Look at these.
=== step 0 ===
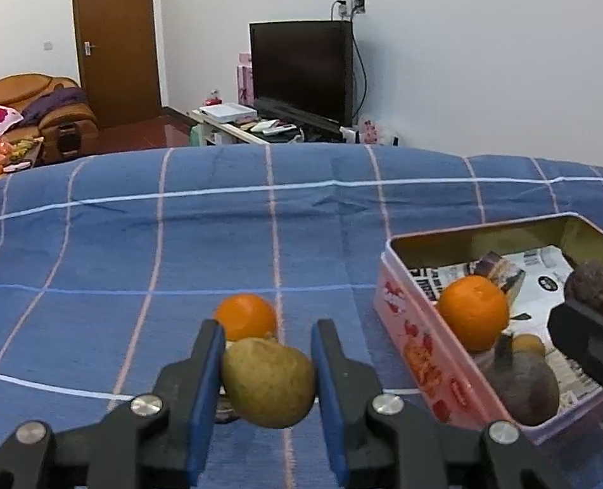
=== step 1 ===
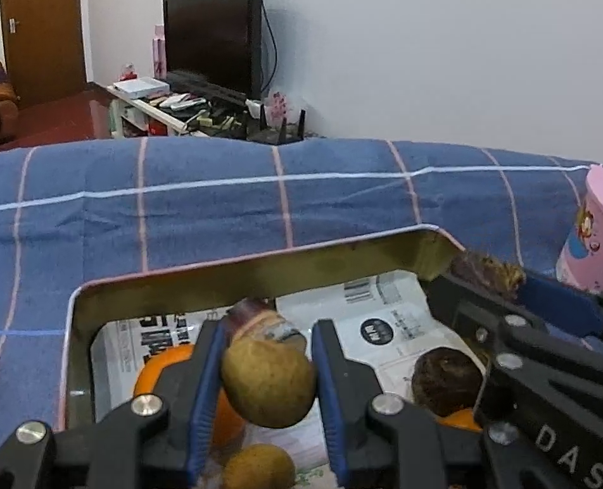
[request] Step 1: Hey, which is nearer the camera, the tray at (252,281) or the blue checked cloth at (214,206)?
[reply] the tray
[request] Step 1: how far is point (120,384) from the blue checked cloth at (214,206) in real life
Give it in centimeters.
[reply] 12.0cm
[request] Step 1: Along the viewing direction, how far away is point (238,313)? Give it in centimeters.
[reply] 16.8cm
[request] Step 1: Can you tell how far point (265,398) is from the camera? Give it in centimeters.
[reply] 9.5cm
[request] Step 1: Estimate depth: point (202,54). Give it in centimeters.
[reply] 154.3cm
